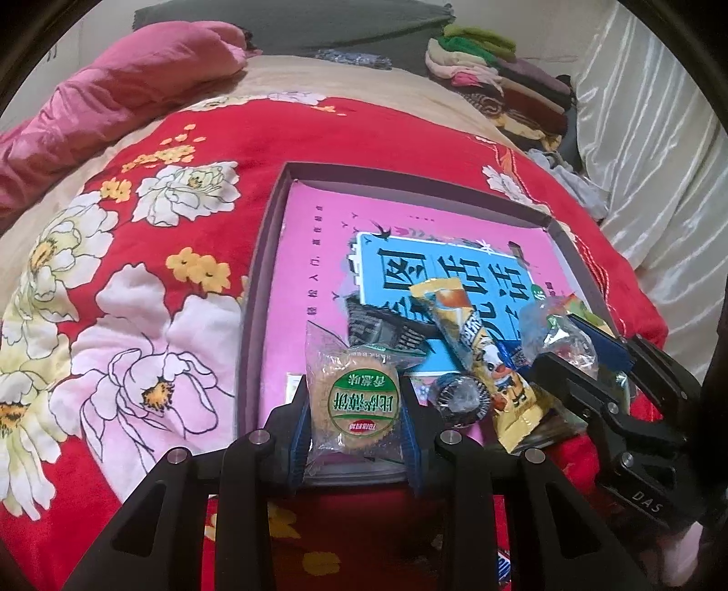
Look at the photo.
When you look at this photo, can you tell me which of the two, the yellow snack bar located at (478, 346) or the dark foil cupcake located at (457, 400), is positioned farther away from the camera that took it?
yellow snack bar

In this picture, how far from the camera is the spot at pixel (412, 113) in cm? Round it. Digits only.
51

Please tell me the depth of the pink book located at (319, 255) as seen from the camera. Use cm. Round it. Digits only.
19

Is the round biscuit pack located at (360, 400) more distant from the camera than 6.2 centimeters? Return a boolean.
true

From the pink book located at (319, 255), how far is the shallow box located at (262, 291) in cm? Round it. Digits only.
5

